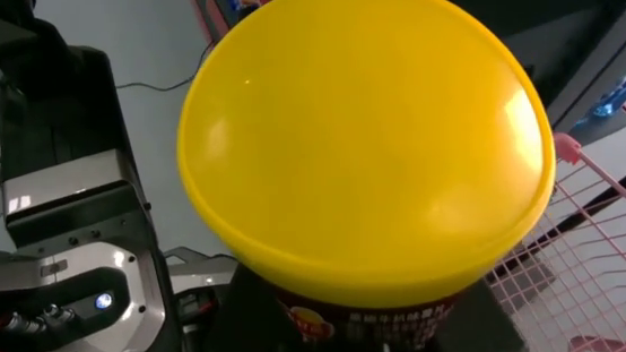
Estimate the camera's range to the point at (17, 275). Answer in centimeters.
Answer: The point at (17, 275) sits 33.1 centimeters from the camera.
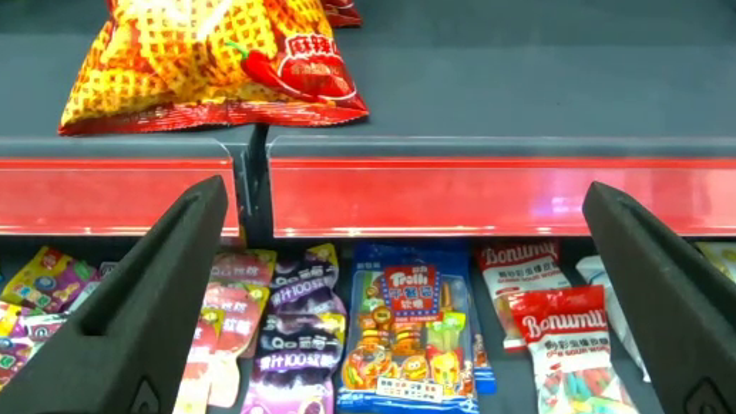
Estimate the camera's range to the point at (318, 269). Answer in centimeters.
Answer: The point at (318, 269) sits 54.4 centimeters from the camera.
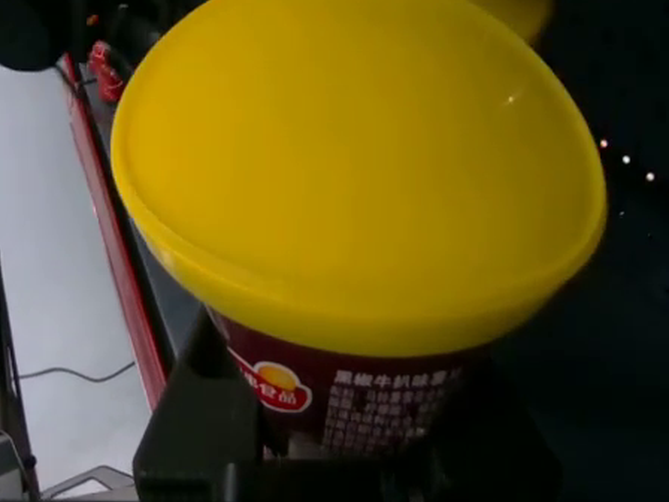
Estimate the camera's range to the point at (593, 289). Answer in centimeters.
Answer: The point at (593, 289) sits 31.7 centimeters from the camera.
